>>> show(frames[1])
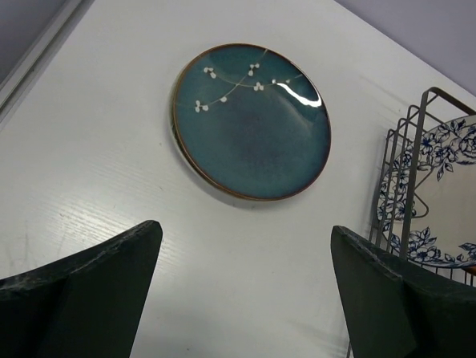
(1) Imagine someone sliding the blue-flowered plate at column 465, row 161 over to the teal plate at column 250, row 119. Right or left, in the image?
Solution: Left
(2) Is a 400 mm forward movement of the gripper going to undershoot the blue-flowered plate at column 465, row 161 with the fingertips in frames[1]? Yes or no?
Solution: No
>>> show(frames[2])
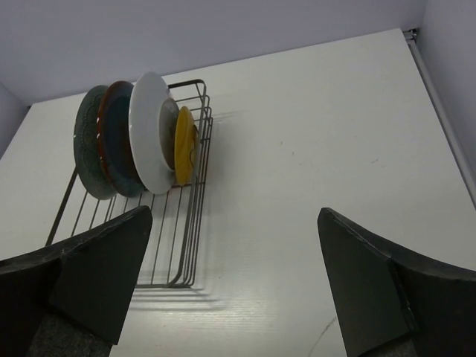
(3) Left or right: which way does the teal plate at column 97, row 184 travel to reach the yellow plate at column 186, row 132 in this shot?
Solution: Right
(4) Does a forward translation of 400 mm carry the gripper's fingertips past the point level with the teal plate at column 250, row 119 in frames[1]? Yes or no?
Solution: Yes
